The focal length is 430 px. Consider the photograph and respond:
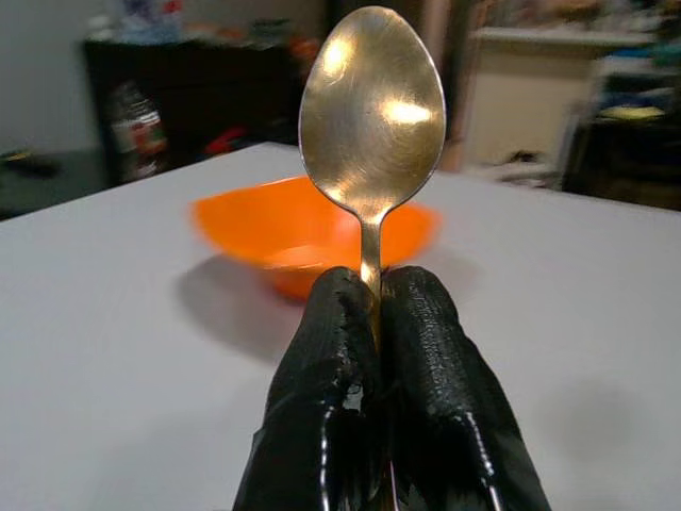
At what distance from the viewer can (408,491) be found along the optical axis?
65 mm

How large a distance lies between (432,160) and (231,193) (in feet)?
0.957

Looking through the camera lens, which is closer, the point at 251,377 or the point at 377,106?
the point at 377,106

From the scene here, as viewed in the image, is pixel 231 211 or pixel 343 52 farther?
pixel 231 211

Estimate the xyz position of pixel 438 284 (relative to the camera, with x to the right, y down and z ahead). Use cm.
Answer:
(2.0, 0.7, 9.1)

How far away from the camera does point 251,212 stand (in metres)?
0.383

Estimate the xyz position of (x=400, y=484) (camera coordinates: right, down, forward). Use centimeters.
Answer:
(0.9, 3.6, 6.7)

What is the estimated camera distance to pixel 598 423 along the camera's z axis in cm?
23.6

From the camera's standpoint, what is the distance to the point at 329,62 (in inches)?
4.73

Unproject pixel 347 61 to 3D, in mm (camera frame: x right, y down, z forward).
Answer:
(1, -53, 119)

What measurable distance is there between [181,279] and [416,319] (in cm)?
31.2

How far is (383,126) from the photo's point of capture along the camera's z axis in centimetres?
11.8

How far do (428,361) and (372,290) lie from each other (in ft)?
0.136

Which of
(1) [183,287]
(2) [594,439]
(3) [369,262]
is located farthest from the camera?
(1) [183,287]

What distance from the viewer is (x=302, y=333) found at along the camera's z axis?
0.240 feet

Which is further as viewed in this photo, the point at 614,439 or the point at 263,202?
the point at 263,202

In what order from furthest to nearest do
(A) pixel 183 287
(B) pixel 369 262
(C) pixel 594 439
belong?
(A) pixel 183 287, (C) pixel 594 439, (B) pixel 369 262

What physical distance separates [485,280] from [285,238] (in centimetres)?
18.0

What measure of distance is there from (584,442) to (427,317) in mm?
207

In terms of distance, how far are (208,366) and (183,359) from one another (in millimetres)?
18

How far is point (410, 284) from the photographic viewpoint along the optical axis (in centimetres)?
8.7

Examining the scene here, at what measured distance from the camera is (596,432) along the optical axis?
9.06 inches

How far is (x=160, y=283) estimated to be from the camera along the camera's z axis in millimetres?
342
